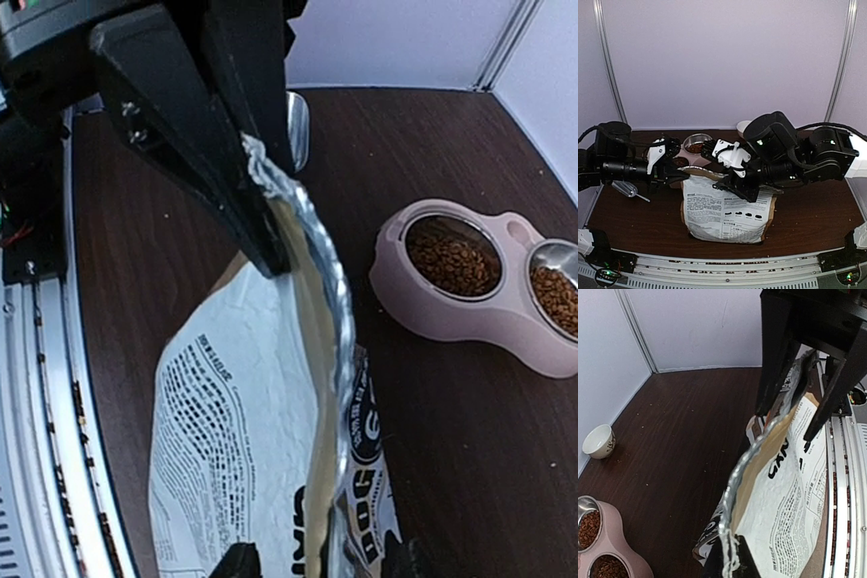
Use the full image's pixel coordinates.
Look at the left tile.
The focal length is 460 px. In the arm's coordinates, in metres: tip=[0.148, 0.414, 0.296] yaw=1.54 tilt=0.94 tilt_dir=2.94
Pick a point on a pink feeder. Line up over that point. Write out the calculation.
Pink feeder: pixel (475, 320)
Going straight down, the gripper lands at: (248, 551)
Error right in the image ~ 0.214 m
Error up in the image ~ 0.214 m
Image right, in the arm's axes = (cos(yaw), sin(yaw)) = (cos(1.54), sin(1.54)) = (0.031, 1.000)
Image up, in the arm's axes = (-sin(yaw), cos(yaw)) = (-1.000, 0.031)
Move = error right * image right + error up * image up = 0.214 * (0.031, 1.000) + 0.214 * (-1.000, 0.031) = (-0.207, 0.221) m
Goal = tip + move = (0.148, 0.414) + (-0.207, 0.221) = (-0.059, 0.635) m
Length of the move = sqrt((-0.207)**2 + 0.221**2) = 0.303 m
Lined up to begin with (within 0.02 m)? 0.303 >= 0.02, so no
